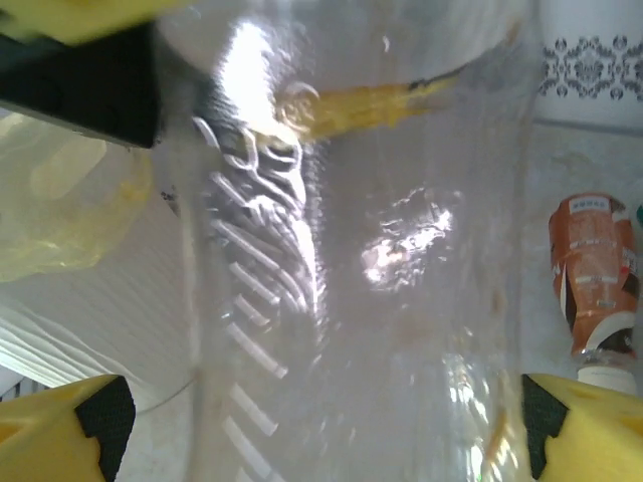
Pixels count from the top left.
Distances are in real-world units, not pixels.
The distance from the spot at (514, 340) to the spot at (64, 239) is 38 cm.
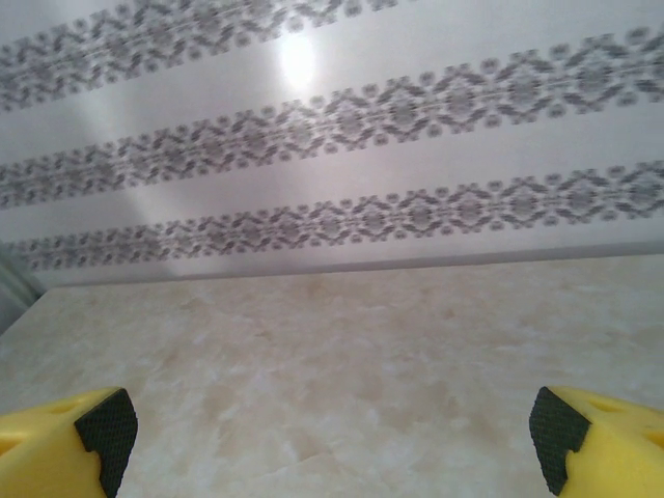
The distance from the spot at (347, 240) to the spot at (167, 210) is 27 cm.
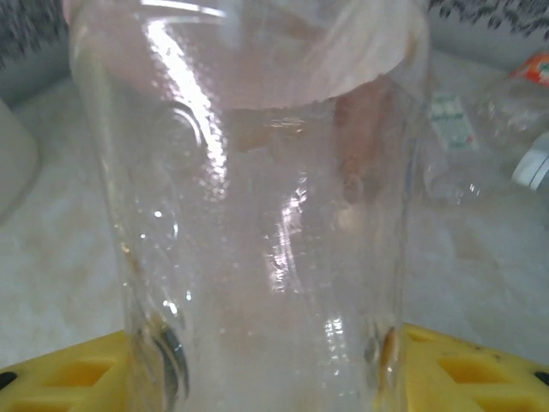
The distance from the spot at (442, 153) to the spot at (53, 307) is 36 cm.
